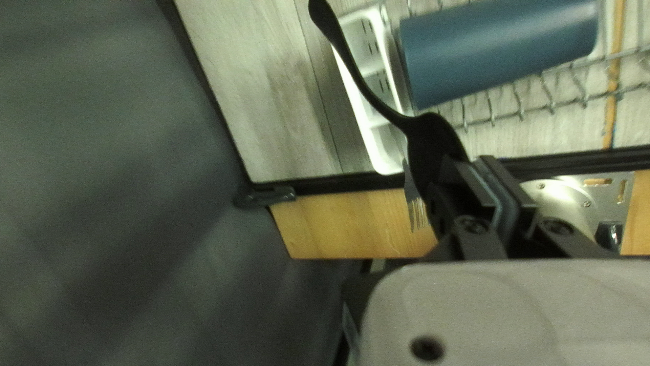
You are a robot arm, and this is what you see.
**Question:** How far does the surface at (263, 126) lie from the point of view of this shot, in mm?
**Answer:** 525 mm.

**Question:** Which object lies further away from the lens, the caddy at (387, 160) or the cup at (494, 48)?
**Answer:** The caddy.

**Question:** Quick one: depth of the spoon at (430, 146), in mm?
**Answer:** 164 mm.

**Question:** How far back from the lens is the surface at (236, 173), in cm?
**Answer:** 58.8 cm.

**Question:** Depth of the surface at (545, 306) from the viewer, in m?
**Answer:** 0.071 m.

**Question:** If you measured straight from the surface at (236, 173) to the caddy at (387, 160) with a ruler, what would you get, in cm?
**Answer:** 29.5 cm.

